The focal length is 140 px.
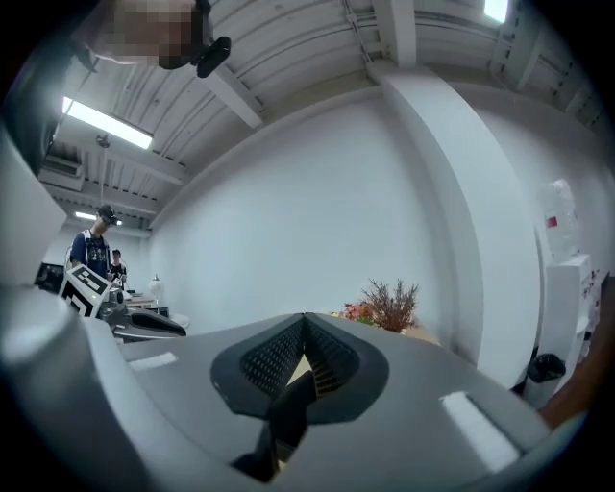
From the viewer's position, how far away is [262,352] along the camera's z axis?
6.2 cm

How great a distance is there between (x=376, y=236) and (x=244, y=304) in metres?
1.221

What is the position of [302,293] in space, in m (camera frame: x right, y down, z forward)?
(-0.040, 0.364, 1.020)

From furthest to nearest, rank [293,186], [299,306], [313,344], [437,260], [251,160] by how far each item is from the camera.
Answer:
[251,160] > [293,186] > [299,306] > [437,260] > [313,344]

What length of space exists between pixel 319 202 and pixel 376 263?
1.945ft

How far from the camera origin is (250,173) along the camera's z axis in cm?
141.9

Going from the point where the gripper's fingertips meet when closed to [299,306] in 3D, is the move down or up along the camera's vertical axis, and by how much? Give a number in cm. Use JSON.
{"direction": "down", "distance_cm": 40.6}

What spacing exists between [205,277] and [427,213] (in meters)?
2.188

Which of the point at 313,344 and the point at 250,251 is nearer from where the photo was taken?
the point at 313,344

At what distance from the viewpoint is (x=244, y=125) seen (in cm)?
157.6

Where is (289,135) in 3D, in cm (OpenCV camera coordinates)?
(-18.6, -112.4, 129.2)

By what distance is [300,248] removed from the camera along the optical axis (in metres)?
1.076

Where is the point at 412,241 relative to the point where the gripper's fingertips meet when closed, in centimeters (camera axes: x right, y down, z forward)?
(65.9, -6.5, 68.1)

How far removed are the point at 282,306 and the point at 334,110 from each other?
1.881m

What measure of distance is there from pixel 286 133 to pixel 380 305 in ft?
5.585

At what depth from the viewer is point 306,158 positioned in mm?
1168

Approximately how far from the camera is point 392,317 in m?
0.448

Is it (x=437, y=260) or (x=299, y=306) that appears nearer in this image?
(x=437, y=260)

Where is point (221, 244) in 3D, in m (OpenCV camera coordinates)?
(-0.930, 0.011, 1.435)

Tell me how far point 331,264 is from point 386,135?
110.5 cm

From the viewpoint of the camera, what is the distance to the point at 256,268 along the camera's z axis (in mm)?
1206

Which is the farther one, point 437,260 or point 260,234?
point 260,234

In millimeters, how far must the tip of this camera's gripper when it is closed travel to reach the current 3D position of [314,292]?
928

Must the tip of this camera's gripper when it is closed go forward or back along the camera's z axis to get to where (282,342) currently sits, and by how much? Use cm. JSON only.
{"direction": "back", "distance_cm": 2.8}

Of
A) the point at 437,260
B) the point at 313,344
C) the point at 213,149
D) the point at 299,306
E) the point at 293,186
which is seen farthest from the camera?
the point at 213,149

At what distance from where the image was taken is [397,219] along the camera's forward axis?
84.0 centimetres

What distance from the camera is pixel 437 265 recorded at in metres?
0.708
